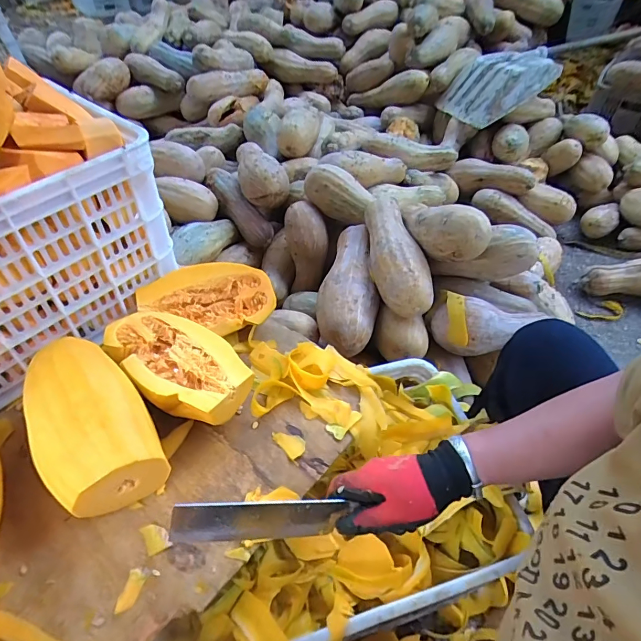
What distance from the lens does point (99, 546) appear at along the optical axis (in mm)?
489

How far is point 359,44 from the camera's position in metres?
1.433

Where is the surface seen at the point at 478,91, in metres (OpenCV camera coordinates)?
(0.595, -0.864, 1.561)

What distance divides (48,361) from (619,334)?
1.362 metres

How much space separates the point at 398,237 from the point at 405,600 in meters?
0.651

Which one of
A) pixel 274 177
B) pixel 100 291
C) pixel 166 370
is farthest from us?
pixel 274 177

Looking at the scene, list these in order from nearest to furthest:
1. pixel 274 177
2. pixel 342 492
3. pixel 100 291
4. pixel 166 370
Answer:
1. pixel 342 492
2. pixel 166 370
3. pixel 100 291
4. pixel 274 177

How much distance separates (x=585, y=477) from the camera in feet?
1.005

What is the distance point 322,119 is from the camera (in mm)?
1343

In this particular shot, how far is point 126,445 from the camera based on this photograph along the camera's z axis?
458mm

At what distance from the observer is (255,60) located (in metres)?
1.448

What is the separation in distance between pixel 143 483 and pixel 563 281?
1.219 m

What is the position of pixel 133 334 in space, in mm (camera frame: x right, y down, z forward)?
(-270, 20, 598)

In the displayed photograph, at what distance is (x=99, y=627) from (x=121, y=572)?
51 millimetres

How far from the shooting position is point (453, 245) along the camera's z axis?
0.825 metres

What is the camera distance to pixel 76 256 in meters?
0.559

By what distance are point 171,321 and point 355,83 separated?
1.195 meters

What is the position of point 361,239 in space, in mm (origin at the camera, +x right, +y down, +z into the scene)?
(98, -194, 999)

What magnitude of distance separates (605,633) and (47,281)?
64.7 centimetres

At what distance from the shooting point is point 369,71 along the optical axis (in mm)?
1336

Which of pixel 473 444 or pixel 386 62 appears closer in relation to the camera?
pixel 473 444

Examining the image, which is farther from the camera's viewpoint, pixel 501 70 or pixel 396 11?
pixel 501 70

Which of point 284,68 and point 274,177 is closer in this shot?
point 274,177
